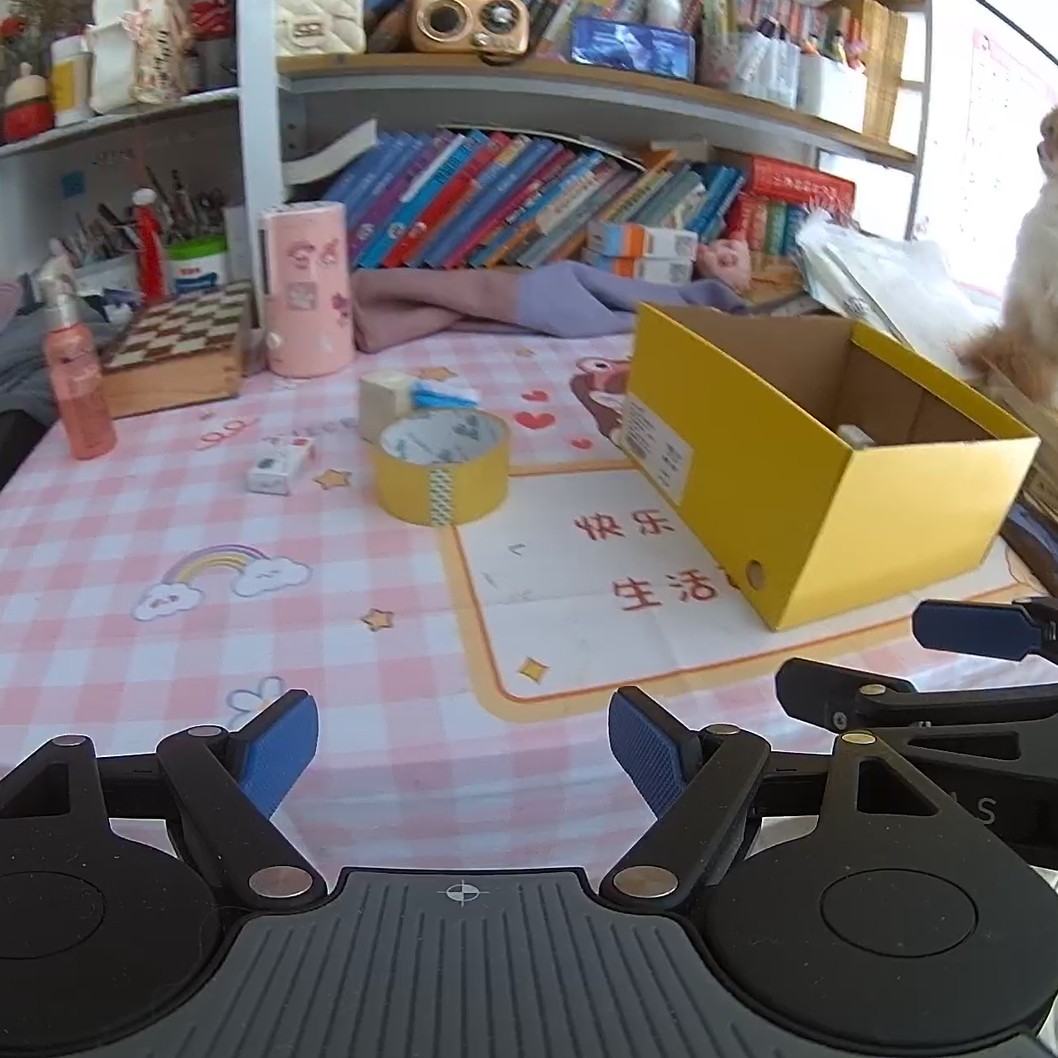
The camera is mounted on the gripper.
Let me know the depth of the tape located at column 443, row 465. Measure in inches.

The tape located at column 443, row 465 sits about 14.1 in away.

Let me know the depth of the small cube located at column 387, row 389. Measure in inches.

The small cube located at column 387, row 389 sits about 16.7 in away.

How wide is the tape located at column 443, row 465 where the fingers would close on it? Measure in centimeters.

Close to 8.3 cm.

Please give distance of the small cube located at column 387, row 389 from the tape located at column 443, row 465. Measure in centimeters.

That's roughly 10.0 cm.

